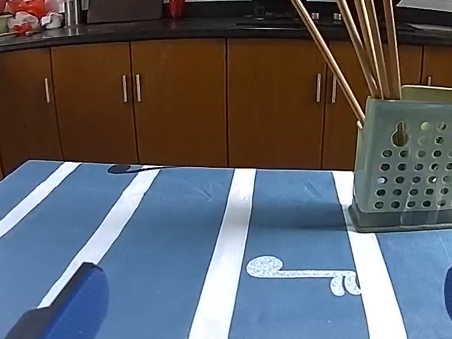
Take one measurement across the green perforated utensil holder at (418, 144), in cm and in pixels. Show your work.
True size ≈ 15.7 cm
Edge pixels: (398, 230), (433, 86)
Size in the image = sqrt((433 - 398)^2 + (230 - 86)^2) = 148 px
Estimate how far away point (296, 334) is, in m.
0.273
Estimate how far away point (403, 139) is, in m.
0.375
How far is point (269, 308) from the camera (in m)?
0.299
